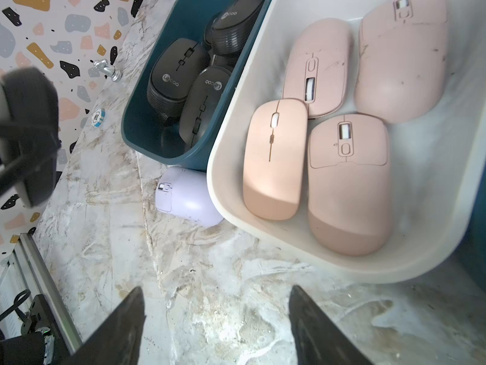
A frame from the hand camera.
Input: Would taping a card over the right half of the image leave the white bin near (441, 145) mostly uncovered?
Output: no
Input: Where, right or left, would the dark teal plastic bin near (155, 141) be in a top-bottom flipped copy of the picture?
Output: left
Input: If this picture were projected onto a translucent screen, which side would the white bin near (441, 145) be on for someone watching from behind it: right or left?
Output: left
